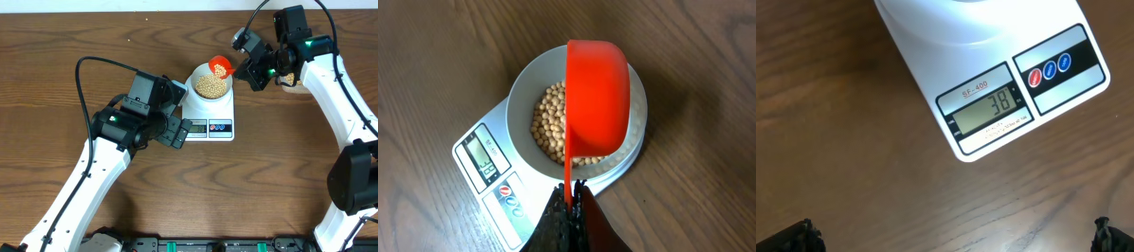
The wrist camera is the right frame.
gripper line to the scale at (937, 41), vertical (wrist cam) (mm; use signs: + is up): +33
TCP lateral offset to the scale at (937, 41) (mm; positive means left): +16
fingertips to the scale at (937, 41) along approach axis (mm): 172
